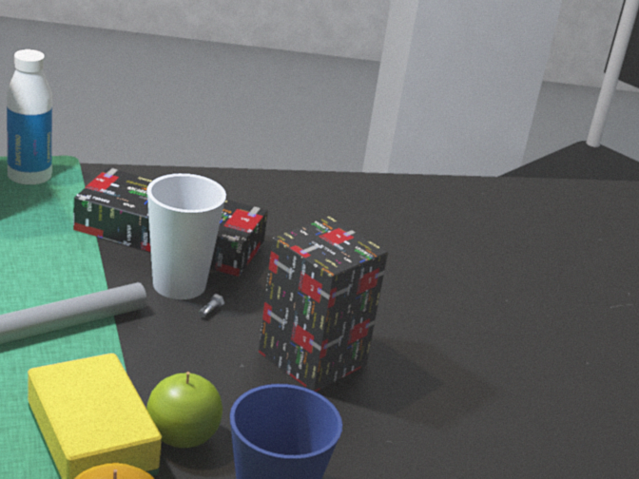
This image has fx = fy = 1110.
Can you see whether the sponge at (91, 416) or the bolt at (211, 305) is farther from the camera?

bolt

Is it the case that the surface at (231, 194) lies farther from the camera than the surface at (200, 221)? Write 1 for yes and 0 for no.

1

Farther one, the surface at (493, 458) or the surface at (396, 162)?

surface at (396, 162)

Depth of the surface at (136, 220) from the viewer in metres? Leave out the unit.

1.149

